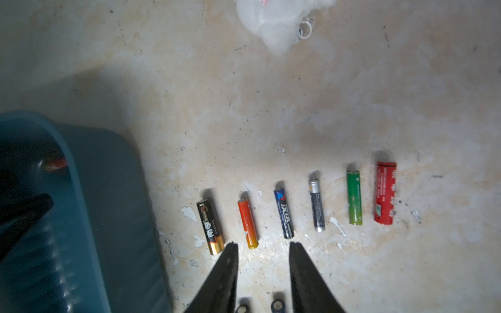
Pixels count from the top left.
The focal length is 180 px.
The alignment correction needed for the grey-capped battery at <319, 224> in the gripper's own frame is 50 mm right and 31 mm down.
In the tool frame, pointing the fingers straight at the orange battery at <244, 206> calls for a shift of 16 mm left and 25 mm down.
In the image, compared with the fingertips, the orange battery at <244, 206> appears higher.
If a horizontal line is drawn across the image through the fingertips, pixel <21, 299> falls below it.
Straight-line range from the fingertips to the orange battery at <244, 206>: 69 mm.
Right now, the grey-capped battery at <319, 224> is 76 mm from the gripper tips.
